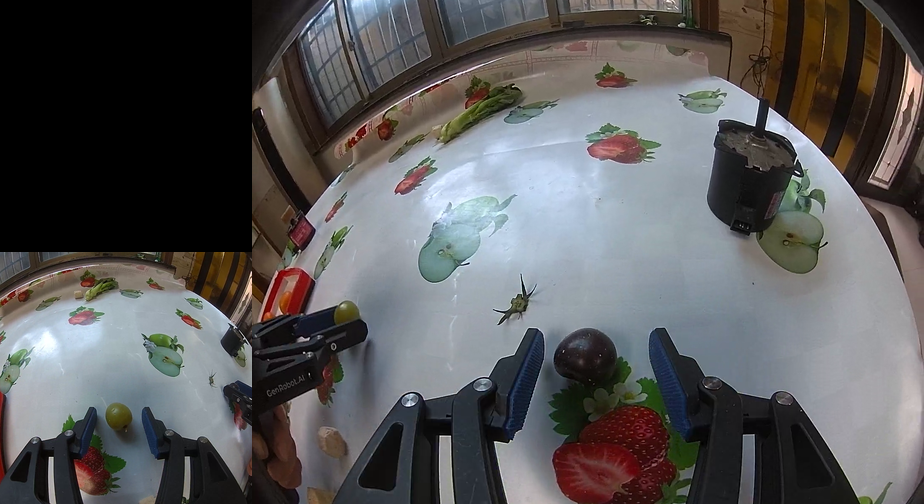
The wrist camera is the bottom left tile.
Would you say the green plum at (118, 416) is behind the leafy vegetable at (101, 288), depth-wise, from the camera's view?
No

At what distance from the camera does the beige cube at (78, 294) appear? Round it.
25 cm

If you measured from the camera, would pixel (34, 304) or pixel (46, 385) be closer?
Pixel (46, 385)

